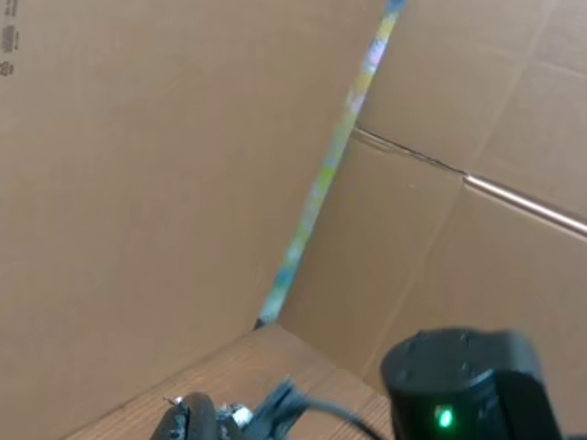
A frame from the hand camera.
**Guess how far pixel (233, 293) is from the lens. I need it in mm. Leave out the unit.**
967

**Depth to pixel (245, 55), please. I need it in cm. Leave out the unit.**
67.1

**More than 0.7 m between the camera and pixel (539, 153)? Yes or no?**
yes

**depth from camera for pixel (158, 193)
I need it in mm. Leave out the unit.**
655

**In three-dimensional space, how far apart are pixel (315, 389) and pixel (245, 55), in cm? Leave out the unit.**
63.6

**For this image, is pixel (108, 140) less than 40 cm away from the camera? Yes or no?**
no

